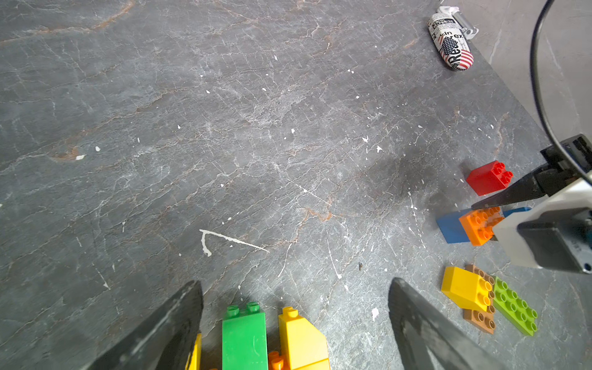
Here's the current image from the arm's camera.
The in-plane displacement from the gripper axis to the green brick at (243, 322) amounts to 3.7 centimetres left and 7.0 centimetres down.
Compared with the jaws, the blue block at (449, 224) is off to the right.
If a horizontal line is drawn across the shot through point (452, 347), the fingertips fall above it.
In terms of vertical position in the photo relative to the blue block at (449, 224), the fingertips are further down.
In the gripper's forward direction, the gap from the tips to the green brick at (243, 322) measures 2.8 centimetres.
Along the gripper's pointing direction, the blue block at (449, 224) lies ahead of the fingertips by 15.1 centimetres.
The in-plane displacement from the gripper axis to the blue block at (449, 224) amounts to 20.1 centimetres right and 8.5 centimetres down.
